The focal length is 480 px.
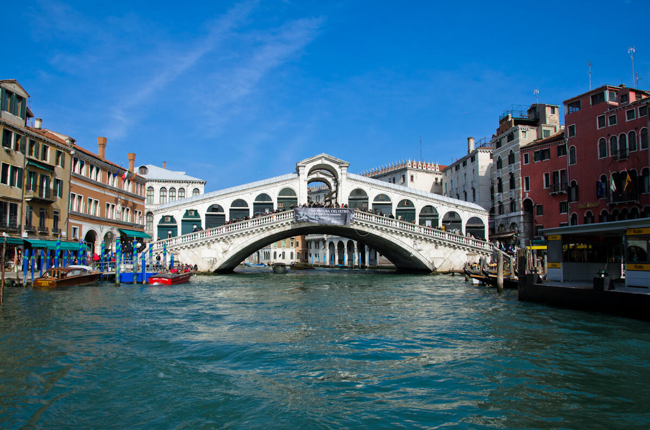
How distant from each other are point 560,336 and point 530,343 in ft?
4.12

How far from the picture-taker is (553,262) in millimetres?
16188

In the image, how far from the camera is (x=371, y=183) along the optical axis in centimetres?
3416

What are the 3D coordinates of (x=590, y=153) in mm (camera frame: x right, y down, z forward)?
(15094, -3477, 27172)

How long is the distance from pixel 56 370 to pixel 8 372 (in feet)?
2.00

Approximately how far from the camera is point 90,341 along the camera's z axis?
9.10m

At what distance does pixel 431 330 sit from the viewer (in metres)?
10.6

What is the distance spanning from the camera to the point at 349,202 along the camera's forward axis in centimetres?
3391

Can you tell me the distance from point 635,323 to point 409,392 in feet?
26.2

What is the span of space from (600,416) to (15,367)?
8043 mm

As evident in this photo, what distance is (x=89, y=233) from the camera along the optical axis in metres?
28.3

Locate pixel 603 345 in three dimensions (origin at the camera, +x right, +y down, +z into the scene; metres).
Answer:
(5.33, 2.50, 9.17)

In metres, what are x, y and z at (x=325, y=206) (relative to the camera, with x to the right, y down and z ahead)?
(0.05, -0.55, 30.14)

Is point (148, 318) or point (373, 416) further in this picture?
point (148, 318)

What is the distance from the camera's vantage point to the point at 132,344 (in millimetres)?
9000

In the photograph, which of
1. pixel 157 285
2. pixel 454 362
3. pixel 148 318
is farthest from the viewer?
pixel 157 285

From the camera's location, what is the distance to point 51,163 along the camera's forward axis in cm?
2345

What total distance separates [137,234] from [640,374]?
100 feet

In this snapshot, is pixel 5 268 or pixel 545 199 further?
pixel 545 199

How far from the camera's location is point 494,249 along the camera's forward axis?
28.3m

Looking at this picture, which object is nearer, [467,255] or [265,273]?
[467,255]

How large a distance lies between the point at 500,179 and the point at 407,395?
3271 centimetres

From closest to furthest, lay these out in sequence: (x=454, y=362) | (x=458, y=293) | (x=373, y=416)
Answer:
1. (x=373, y=416)
2. (x=454, y=362)
3. (x=458, y=293)
